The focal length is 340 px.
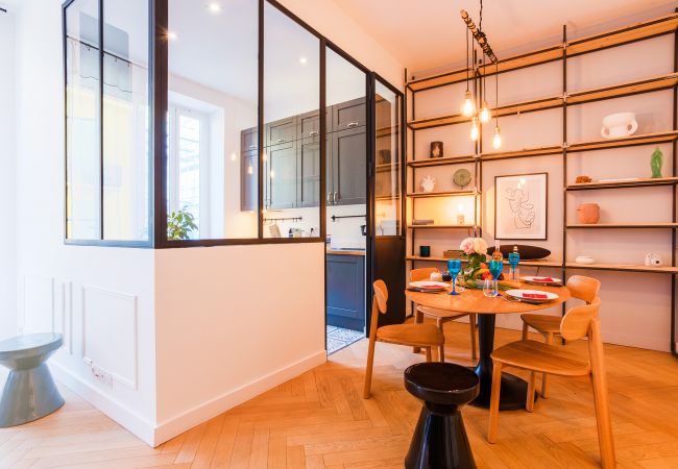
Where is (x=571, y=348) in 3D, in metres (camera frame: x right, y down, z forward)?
(2.22, 1.09, 3.20)

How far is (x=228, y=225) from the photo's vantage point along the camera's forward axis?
8.57ft

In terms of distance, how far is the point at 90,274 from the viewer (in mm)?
2242

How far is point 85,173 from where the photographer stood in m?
2.55

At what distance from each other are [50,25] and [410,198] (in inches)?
153

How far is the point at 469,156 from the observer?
3.84 metres

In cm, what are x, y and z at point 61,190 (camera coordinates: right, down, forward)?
(-221, -35, 267)

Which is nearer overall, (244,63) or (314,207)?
(244,63)

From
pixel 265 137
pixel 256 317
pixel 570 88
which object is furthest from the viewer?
pixel 570 88

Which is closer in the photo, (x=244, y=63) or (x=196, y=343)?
(x=196, y=343)

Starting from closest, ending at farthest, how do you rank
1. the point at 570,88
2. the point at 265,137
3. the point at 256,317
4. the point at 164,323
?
the point at 164,323
the point at 256,317
the point at 265,137
the point at 570,88

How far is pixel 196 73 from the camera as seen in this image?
3729 millimetres

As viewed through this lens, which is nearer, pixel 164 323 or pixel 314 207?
pixel 164 323

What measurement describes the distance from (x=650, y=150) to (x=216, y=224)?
13.6 feet

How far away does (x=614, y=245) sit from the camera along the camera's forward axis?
332cm

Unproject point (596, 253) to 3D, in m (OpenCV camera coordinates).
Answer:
(2.61, 0.20, 3.40)

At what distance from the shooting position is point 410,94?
438 cm

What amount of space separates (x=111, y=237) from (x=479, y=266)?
253 cm

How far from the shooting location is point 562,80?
353 cm

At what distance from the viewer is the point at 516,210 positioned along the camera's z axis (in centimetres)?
379

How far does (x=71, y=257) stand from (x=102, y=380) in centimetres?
93

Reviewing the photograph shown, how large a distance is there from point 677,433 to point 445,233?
8.71ft

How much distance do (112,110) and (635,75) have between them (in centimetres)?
462
